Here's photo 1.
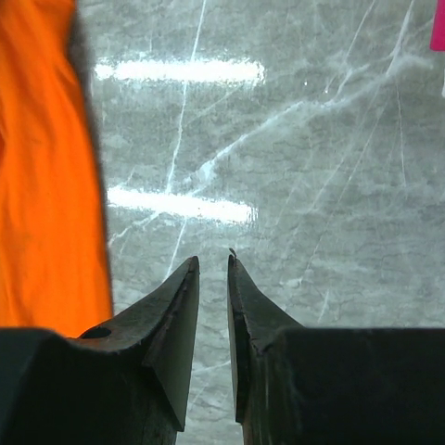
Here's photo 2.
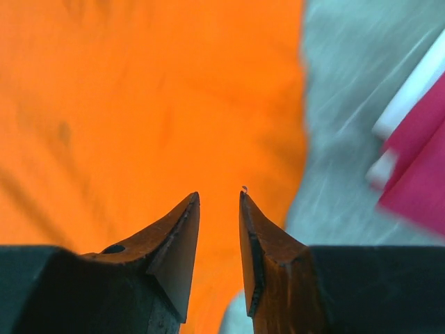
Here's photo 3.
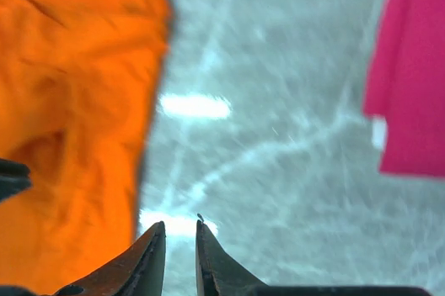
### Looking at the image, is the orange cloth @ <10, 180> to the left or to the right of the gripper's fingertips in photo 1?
left

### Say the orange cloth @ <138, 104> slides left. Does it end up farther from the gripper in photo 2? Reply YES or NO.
YES

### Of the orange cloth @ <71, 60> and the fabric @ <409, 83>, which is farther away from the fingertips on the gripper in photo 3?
orange cloth

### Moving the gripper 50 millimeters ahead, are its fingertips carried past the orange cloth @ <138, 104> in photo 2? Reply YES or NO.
NO

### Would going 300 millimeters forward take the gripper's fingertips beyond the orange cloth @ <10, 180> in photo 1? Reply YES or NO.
YES

